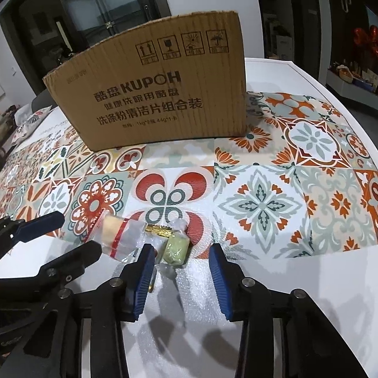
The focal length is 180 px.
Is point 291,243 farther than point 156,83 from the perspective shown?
No

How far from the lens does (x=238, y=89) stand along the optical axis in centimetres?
15.3

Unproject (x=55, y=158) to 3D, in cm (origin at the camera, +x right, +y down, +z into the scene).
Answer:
(-27.4, -6.8, 29.0)

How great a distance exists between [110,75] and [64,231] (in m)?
0.19

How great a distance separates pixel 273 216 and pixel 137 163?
16.6 centimetres

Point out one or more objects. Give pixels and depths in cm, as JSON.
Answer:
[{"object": "green candy", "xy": [176, 248], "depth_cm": 13.6}, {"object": "box", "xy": [156, 86], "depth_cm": 16.0}, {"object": "table", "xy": [324, 262], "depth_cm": 11.0}]

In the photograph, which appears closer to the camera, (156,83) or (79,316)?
(79,316)

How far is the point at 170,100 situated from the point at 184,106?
0.02 meters

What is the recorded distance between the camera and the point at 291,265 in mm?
117

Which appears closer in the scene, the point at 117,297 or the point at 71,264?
the point at 117,297

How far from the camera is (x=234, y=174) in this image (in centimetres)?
17.9

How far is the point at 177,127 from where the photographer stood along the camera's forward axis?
8.11 inches

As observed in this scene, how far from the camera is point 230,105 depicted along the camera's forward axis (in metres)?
0.17

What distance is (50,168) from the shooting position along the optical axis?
10.77 inches

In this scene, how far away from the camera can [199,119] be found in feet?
0.63

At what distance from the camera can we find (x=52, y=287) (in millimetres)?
69

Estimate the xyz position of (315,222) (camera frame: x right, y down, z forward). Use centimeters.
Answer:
(11.6, 2.8, 13.1)

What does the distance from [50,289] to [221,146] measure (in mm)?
210
